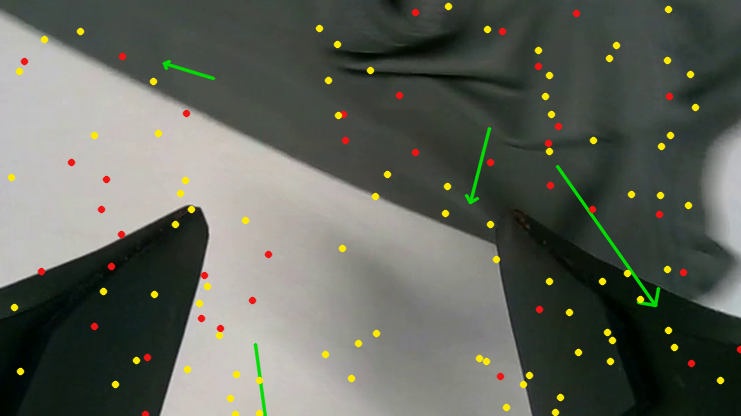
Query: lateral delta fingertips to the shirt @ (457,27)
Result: right 4.0 cm
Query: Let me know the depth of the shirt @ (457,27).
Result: approximately 23.5 cm
